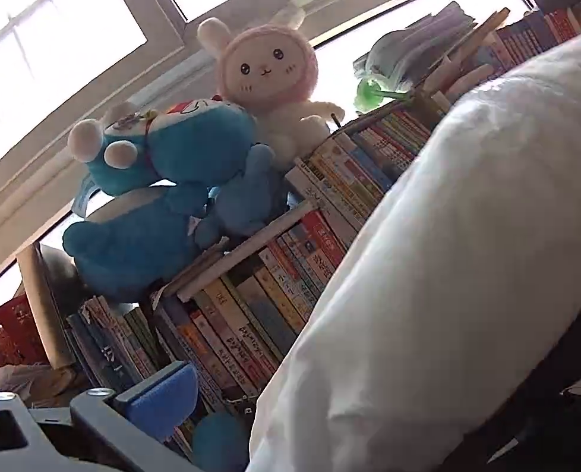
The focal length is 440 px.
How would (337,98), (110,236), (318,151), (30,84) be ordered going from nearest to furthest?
(110,236) → (318,151) → (337,98) → (30,84)

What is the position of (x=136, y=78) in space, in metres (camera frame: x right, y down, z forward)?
(-0.268, -0.268, 0.697)

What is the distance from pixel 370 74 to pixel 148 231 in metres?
0.405

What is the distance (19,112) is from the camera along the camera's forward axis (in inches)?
30.60

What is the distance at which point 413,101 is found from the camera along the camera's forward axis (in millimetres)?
603

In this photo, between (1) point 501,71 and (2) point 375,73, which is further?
(2) point 375,73

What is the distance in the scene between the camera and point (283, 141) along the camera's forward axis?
61.9 cm

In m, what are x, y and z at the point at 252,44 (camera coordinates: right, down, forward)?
(-0.063, -0.289, 0.628)

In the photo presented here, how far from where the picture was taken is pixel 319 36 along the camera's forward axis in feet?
2.371

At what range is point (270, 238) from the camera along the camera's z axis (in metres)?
0.544

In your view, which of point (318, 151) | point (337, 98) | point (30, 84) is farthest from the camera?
point (30, 84)

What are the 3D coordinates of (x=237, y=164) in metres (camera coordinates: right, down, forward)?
(-0.069, -0.092, 0.568)

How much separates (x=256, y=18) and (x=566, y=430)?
0.769m

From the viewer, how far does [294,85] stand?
63.5 centimetres

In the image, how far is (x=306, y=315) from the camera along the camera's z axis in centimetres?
54.9

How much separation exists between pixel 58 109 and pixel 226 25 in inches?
12.95

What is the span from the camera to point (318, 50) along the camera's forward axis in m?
0.736

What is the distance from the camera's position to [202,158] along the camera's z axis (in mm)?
553

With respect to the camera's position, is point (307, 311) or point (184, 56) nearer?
point (307, 311)

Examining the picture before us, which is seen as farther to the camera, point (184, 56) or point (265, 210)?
point (184, 56)

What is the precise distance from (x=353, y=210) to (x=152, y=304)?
0.937 ft

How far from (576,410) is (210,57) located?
0.740 meters

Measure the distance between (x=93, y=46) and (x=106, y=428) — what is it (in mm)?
838
